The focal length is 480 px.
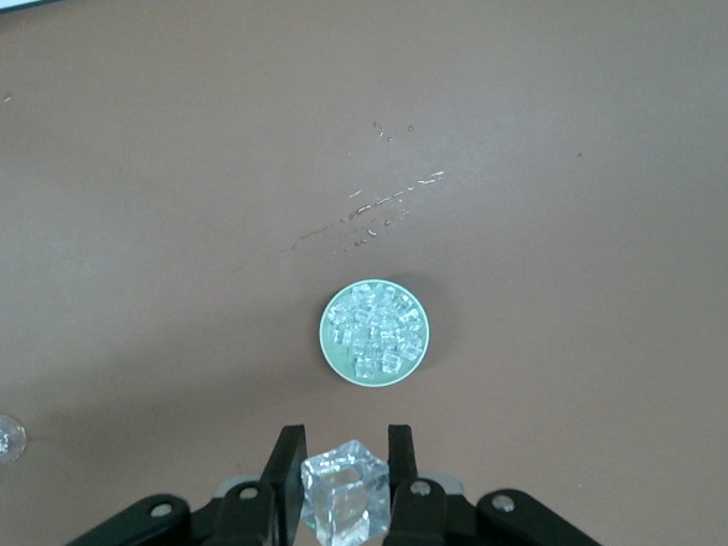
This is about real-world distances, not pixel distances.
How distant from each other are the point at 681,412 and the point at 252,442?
595 millimetres

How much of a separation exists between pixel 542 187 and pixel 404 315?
245 millimetres

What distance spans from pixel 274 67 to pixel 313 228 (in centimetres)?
20.9

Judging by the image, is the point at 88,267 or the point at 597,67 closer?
the point at 597,67

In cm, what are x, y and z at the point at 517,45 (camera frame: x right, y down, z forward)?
(19.5, -28.8, 60.0)

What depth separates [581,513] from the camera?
663 mm

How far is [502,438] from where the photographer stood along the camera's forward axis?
2.147ft

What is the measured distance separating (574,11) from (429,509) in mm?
667

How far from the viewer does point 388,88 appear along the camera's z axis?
610mm

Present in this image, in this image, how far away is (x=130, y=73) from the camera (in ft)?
2.02

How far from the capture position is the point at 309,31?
23.83 inches

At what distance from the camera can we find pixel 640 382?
2.105 feet

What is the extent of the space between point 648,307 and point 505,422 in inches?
9.73

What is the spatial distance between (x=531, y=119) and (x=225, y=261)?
0.44 m

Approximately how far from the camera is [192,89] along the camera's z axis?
616 millimetres

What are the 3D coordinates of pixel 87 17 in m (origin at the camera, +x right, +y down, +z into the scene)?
(-0.348, -0.321, 0.610)

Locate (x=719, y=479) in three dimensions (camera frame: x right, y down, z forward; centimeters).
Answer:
(50.1, 29.1, 65.3)

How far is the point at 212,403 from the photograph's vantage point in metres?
0.66

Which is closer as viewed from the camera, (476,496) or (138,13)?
(138,13)

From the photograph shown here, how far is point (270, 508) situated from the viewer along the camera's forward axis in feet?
0.37
